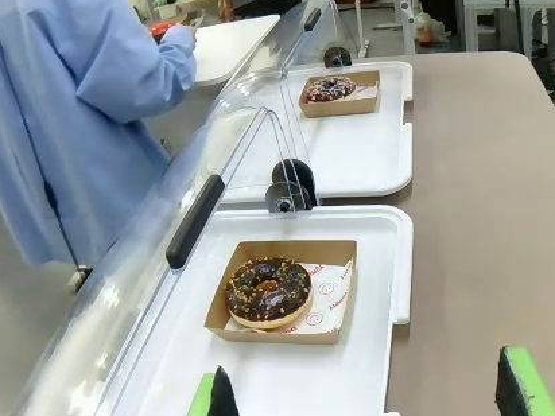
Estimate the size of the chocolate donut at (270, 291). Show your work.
Actual size ≈ 9.1 cm
Edge pixels: (225, 293), (310, 293)
Size in the image = 310 - 225 = 85 px
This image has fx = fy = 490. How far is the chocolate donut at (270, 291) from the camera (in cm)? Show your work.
Distance from the camera = focal length · actual size / size in the image = 490 · 9.1 / 85 = 52.5 cm
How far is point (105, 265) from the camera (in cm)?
37.8
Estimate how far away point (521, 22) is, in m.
2.10
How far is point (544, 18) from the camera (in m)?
2.49
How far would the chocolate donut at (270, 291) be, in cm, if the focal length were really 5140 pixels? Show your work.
Distance from the camera = focal length · actual size / size in the image = 5140 · 9.1 / 85 = 550.3 cm
